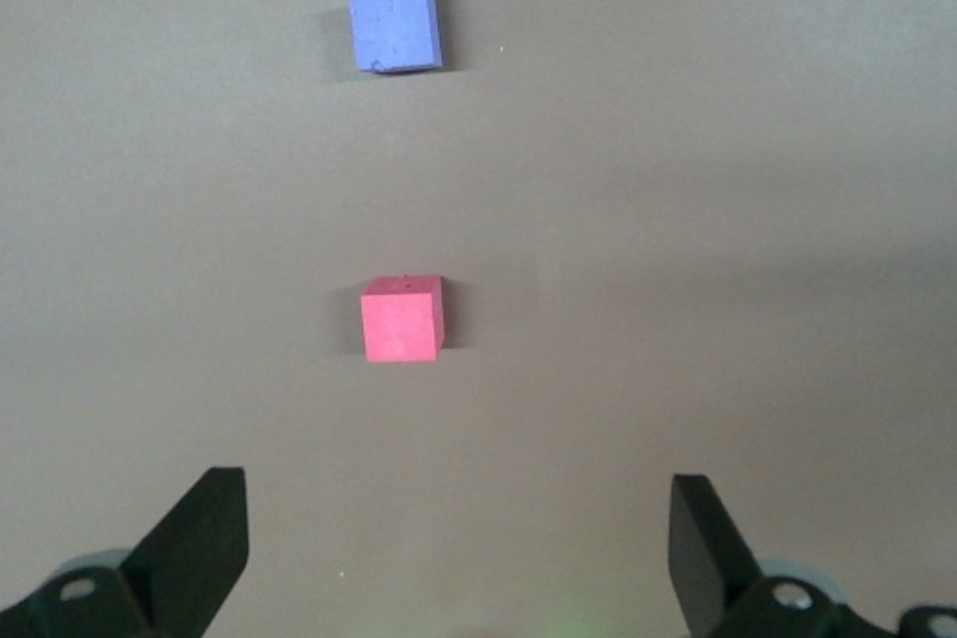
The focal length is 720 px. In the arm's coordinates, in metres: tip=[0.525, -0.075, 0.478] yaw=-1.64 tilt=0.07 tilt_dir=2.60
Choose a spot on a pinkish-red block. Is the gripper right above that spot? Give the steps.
Pinkish-red block: pixel (401, 305)
Where the gripper would land: (511, 229)
Offset right in the picture ≈ -0.091 m
Offset up in the picture ≈ -0.055 m
Picture right, in the arm's axes = (cos(yaw), sin(yaw)) = (cos(-1.64), sin(-1.64)) = (-0.069, -0.998)
Picture up, in the arm's axes = (-sin(yaw), cos(yaw)) = (0.998, -0.069)
Move = offset right × picture right + offset up × picture up = -0.091 × (-0.069, -0.998) + (-0.055) × (0.998, -0.069) = (-0.049, 0.095) m
Goal = tip + move = (0.525, -0.075) + (-0.049, 0.095) = (0.476, 0.020) m
Length of the move = √((-0.049)² + 0.095²) = 0.107 m
Lined up (within 0.02 m)? 0.107 ≥ 0.02, so no
